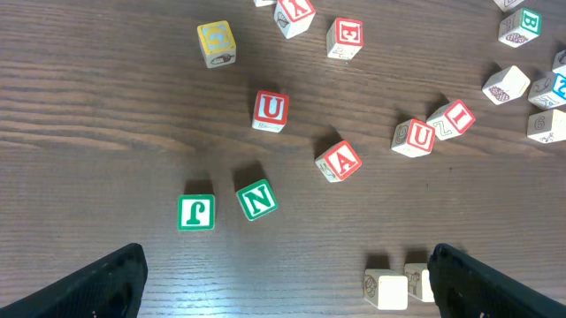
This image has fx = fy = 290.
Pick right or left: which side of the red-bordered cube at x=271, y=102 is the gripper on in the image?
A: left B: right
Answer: B: right
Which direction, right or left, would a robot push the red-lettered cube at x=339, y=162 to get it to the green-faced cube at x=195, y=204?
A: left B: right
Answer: A: left
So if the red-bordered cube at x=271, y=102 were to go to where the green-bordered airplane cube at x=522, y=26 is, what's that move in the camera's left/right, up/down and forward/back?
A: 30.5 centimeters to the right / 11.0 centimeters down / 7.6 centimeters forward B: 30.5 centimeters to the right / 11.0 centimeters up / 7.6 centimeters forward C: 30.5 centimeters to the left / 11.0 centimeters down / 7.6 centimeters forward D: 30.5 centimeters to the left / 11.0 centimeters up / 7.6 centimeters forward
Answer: B: 30.5 centimeters to the right / 11.0 centimeters up / 7.6 centimeters forward
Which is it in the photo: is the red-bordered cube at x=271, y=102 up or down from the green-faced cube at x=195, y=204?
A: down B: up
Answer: B: up
